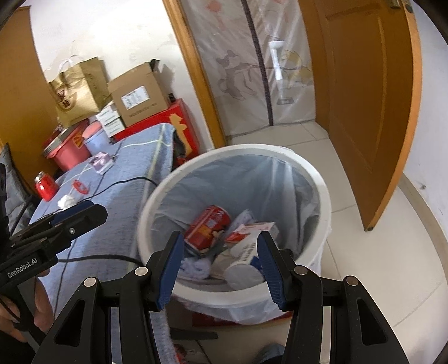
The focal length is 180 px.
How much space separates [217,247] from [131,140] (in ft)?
1.28

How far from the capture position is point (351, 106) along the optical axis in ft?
2.11

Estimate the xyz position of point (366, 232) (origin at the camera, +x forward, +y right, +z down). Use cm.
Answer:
(58.1, 61.5, 20.5)

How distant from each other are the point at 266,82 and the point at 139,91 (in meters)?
0.86

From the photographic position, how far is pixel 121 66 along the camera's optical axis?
0.74m

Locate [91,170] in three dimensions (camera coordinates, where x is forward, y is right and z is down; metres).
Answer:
(0.437, -0.395, -0.038)

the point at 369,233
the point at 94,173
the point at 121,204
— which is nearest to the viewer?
the point at 121,204

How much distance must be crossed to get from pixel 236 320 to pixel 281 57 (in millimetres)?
1381

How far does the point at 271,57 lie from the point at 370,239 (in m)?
1.21

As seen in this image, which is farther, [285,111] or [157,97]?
[285,111]

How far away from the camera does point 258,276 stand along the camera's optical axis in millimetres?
173

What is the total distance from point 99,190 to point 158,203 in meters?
0.19

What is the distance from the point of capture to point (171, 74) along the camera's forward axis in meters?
0.82

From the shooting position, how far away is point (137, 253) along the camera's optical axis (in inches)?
8.20

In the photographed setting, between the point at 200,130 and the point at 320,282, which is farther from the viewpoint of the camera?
the point at 200,130

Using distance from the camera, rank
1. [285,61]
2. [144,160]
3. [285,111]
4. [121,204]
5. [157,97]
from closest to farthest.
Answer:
1. [121,204]
2. [144,160]
3. [157,97]
4. [285,61]
5. [285,111]

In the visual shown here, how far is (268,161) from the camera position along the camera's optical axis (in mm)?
278

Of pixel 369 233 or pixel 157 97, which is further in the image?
pixel 157 97

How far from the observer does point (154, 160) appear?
1.233ft

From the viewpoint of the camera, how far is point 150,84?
708mm

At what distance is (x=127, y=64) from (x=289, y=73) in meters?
1.06

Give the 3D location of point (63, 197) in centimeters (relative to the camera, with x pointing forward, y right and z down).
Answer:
(28.8, -36.2, 3.0)

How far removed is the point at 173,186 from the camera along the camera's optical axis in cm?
28.4
